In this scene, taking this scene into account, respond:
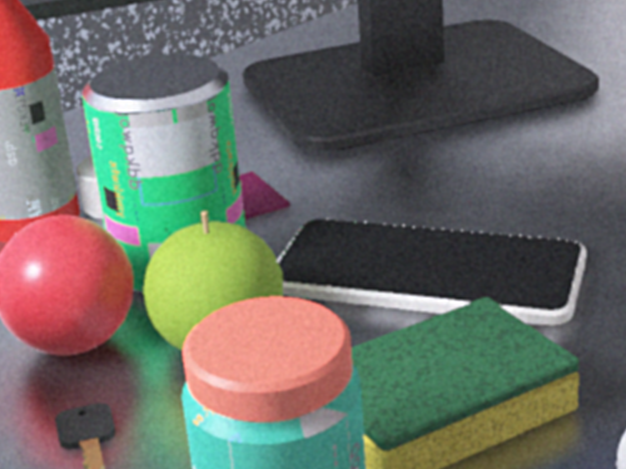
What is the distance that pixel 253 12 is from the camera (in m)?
1.177

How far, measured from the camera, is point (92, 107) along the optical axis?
0.564 metres

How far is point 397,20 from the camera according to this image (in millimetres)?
826

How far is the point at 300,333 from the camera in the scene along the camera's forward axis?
38.7cm

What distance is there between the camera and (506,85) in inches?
31.66

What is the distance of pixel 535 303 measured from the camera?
56.1 centimetres

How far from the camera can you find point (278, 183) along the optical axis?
0.717 m

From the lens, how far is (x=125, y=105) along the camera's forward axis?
1.817 ft
